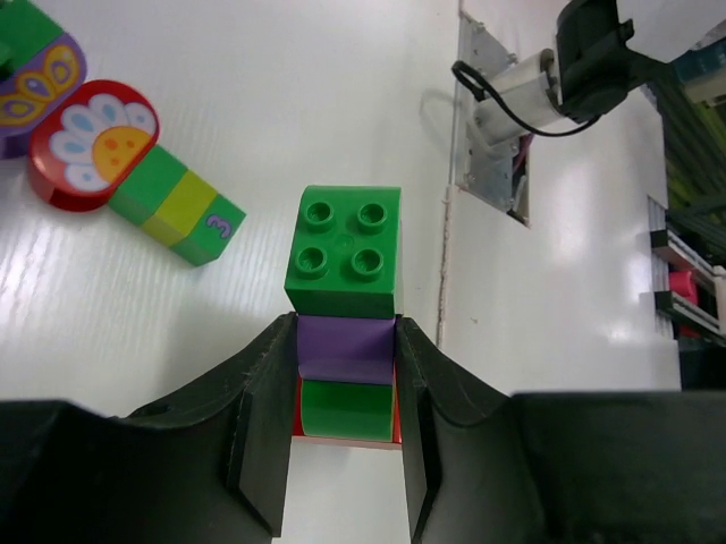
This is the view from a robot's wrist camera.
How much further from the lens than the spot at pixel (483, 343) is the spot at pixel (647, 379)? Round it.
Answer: 9 in.
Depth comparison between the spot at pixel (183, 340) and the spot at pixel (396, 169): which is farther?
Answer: The spot at pixel (396, 169).
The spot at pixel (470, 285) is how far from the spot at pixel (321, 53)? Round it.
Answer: 9 in.
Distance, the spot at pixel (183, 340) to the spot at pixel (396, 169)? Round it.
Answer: 9 in.
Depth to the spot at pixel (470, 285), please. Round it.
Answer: 16 in.
